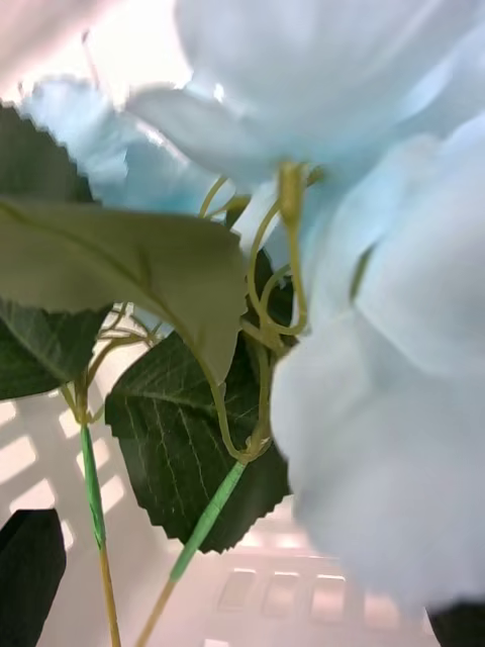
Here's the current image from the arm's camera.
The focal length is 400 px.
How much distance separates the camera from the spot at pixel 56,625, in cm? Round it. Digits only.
19

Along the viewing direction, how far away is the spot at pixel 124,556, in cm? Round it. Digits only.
23

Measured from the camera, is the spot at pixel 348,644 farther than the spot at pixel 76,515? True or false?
False.

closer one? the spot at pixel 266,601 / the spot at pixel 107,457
spot at pixel 266,601

